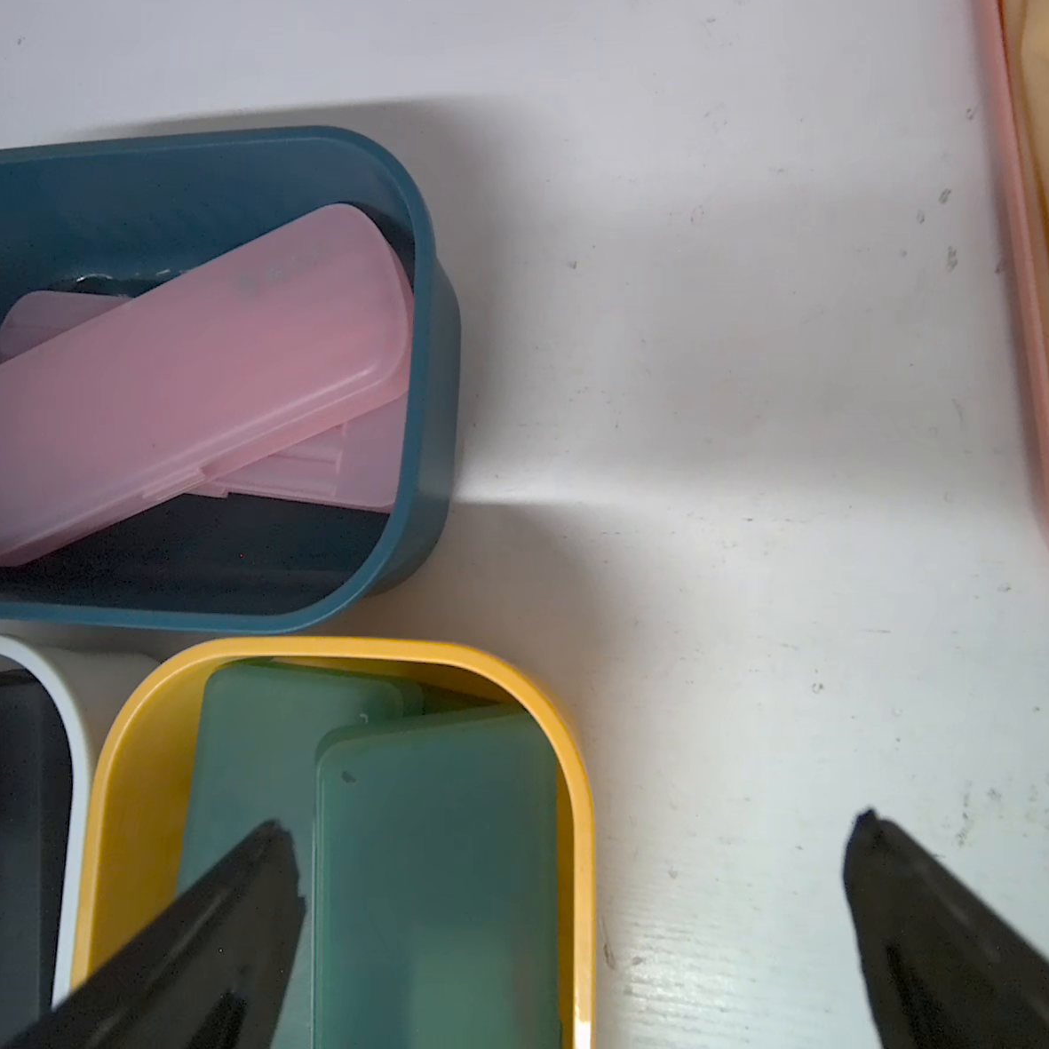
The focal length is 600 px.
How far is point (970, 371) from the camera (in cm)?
23.0
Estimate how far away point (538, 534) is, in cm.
24.6
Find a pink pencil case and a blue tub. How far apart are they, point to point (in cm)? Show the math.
Pink pencil case: pixel (250, 354), depth ≈ 23.2 cm
Blue tub: pixel (2, 225), depth ≈ 25.7 cm
Offset in the image plane ≈ 13.4 cm
Depth offset = 25.7 - 23.2 = 2.5 cm
Total distance = √(offset in the image plane² + depth offset²) = √(13.4² + 2.5²) = 13.6 cm
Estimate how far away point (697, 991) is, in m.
0.219
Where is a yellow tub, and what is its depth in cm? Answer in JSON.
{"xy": [138, 810], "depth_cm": 19.8}
